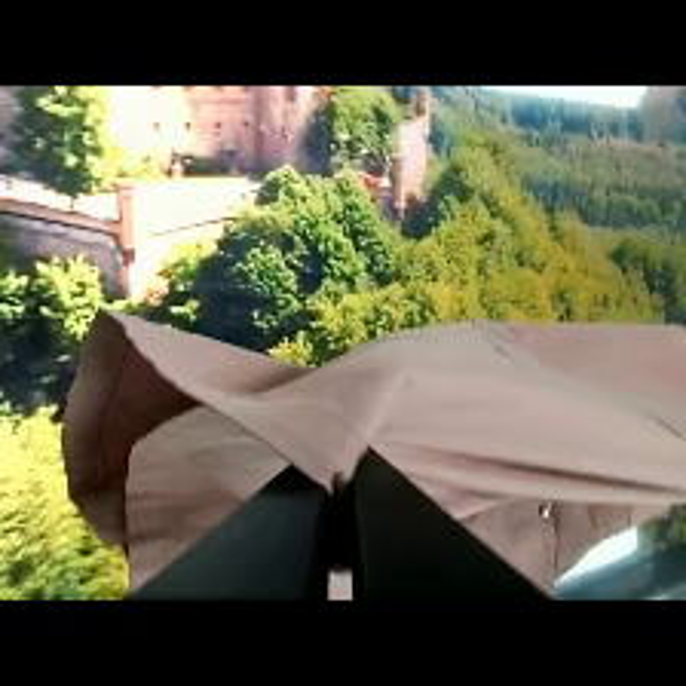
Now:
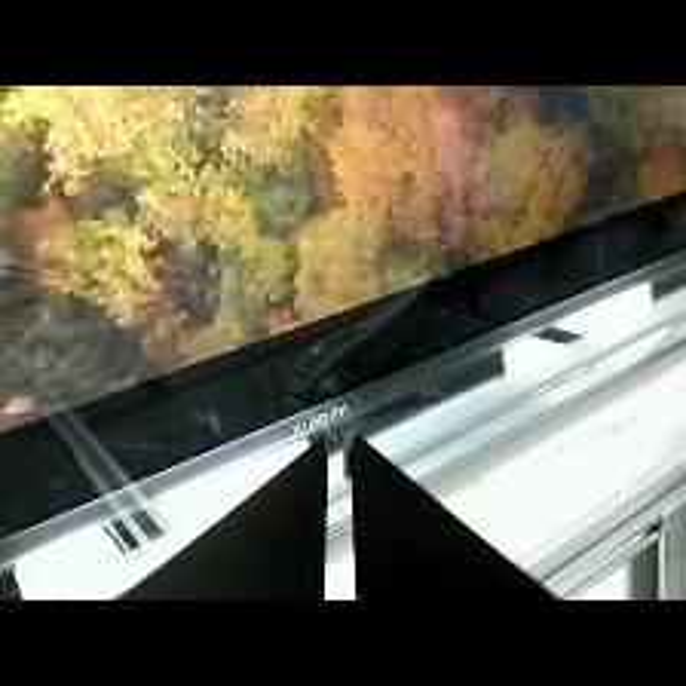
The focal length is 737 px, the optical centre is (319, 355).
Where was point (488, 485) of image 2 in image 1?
out of view
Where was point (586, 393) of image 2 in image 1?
out of view
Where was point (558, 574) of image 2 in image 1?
out of view
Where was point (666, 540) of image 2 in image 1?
out of view
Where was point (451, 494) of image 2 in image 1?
out of view
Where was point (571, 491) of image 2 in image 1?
out of view
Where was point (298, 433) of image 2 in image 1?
out of view
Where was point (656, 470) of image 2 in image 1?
out of view
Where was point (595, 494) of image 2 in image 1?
out of view
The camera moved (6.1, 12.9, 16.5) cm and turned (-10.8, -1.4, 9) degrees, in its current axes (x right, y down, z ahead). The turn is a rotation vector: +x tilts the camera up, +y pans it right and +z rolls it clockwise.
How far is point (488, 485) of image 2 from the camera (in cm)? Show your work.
In image 1: out of view, so can't triangulate
Depth ~ 37.8 cm
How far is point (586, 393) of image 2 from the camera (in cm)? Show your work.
In image 1: out of view, so can't triangulate
Depth ~ 40.7 cm
